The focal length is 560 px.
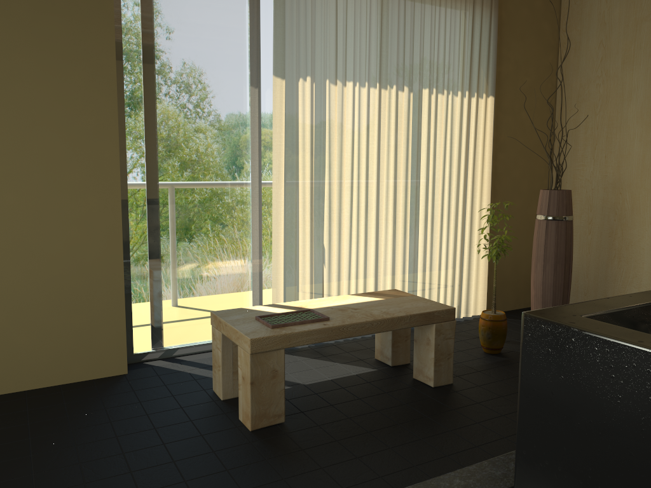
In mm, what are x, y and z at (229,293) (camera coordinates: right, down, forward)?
(-584, 353, 3443)

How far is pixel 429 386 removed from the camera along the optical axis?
2.86 m

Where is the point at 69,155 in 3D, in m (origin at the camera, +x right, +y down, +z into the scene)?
(-1.26, -0.39, 2.77)

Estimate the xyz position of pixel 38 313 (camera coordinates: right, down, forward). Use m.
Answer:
(-1.42, 0.39, 2.78)

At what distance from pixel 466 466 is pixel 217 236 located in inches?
75.8

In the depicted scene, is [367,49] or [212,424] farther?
[367,49]

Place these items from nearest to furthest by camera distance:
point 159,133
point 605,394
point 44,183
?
point 605,394 → point 44,183 → point 159,133

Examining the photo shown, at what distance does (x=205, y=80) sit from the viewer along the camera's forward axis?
10.6 ft

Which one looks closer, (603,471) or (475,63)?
(603,471)

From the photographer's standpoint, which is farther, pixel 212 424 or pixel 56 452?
pixel 212 424

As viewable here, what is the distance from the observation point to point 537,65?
14.1 feet

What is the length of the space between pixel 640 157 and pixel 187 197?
9.95 ft

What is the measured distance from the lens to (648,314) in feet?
4.85

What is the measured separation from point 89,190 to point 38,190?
23cm

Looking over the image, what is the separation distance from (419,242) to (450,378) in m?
1.20

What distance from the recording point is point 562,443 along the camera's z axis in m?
1.29

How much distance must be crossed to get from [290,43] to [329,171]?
780 millimetres

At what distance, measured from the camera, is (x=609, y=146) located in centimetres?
406

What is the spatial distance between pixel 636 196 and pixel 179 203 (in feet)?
10.1

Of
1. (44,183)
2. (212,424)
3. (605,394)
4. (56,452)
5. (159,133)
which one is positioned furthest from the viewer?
(159,133)

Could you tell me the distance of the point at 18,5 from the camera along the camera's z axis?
260 centimetres

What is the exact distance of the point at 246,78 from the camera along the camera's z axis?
3355mm

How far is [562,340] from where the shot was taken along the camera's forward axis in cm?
128
